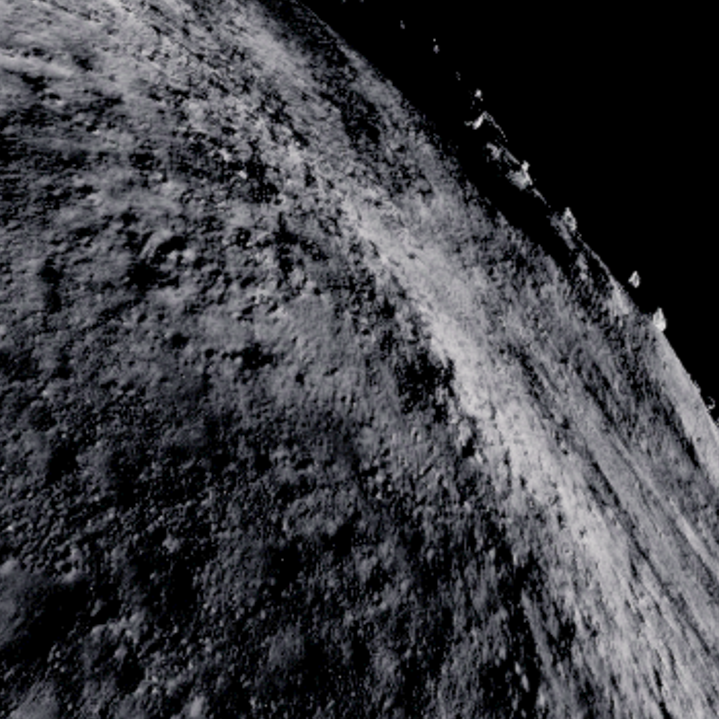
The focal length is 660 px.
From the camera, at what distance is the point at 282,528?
11.8 metres

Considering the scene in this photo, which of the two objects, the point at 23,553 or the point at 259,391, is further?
the point at 259,391

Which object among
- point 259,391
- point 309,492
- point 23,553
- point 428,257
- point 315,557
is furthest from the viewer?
point 428,257

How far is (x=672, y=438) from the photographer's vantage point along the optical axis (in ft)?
234

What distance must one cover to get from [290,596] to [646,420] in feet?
211

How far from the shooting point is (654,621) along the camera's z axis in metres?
24.6

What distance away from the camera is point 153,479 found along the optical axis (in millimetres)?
10501

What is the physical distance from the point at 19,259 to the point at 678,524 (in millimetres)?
51388

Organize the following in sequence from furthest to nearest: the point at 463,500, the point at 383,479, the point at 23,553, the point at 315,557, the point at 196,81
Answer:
1. the point at 196,81
2. the point at 463,500
3. the point at 383,479
4. the point at 315,557
5. the point at 23,553

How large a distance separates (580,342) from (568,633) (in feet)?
178

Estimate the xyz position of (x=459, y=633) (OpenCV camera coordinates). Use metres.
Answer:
(2.07, 5.73, 13.21)

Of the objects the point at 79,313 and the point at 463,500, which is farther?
the point at 463,500

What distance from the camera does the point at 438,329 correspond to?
31112 millimetres

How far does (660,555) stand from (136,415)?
35445mm

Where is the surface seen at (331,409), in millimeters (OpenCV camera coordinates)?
(-690, 1314, 16125)

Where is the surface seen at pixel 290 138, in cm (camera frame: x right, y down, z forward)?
(-359, -1114, 3512)

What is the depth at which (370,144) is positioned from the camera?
189 ft

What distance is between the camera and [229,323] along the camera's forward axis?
1553cm

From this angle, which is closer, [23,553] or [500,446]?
[23,553]

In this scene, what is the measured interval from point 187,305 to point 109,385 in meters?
3.86

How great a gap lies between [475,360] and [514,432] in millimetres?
5755

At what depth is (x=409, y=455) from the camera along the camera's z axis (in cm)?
1760

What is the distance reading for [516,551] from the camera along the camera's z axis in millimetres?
18230
